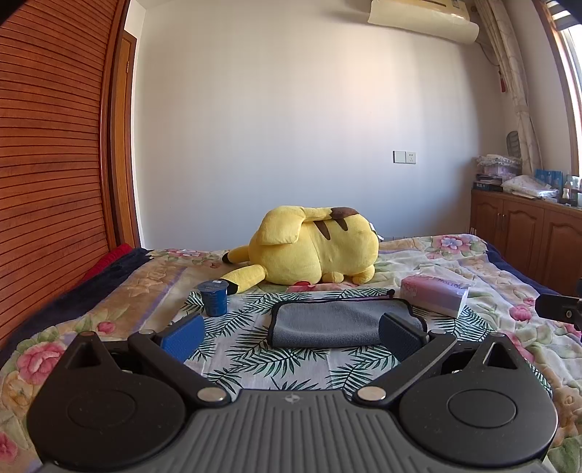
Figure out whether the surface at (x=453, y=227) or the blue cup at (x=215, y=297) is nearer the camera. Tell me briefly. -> the blue cup at (x=215, y=297)
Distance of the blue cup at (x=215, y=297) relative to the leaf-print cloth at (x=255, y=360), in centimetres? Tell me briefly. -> Straight line: 18.3 cm.
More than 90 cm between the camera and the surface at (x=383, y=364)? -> no
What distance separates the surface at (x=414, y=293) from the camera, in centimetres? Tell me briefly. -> About 55.9 cm from the camera.
